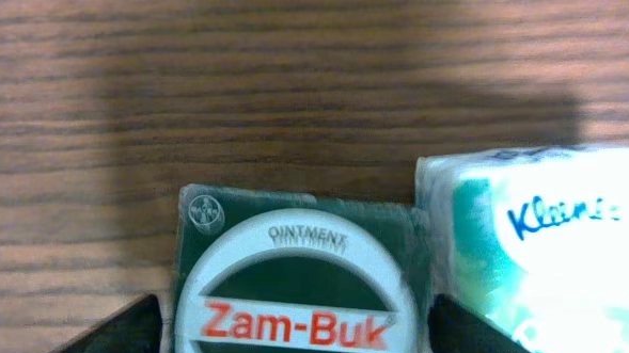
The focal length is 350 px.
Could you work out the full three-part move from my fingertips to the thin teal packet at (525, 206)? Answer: It's 5.3 centimetres right, 3.6 centimetres up and 0.3 centimetres back.
